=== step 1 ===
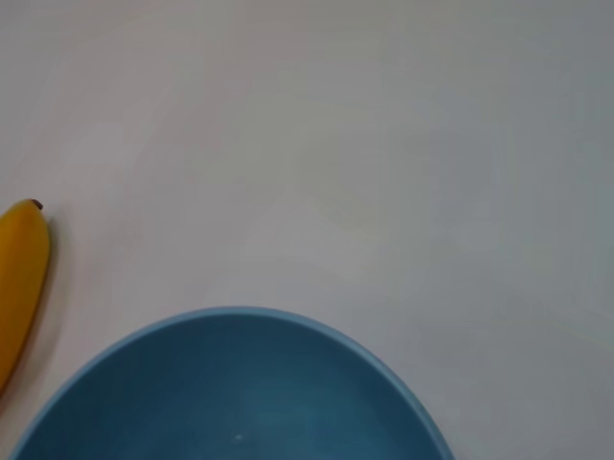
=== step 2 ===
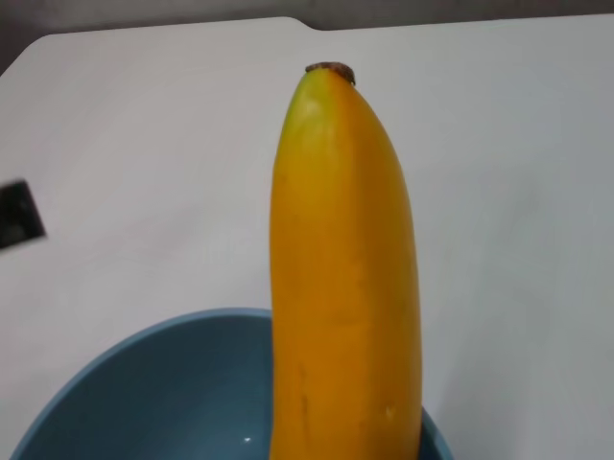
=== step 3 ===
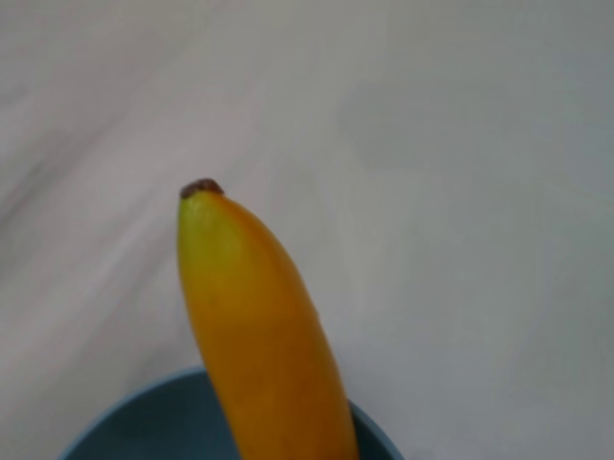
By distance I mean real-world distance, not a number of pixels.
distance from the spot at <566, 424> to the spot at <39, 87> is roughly 391 millimetres
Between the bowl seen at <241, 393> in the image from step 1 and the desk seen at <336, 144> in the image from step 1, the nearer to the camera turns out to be the bowl.
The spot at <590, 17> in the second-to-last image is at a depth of 401 millimetres.
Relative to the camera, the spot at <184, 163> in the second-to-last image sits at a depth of 428 millimetres.
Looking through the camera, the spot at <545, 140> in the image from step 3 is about 316 millimetres away.
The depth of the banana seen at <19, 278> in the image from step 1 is 323 millimetres.
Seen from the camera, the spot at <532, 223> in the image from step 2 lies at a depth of 314 millimetres.
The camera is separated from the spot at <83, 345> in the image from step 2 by 355 millimetres.
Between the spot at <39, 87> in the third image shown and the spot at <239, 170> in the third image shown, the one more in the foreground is the spot at <239, 170> in the third image shown.
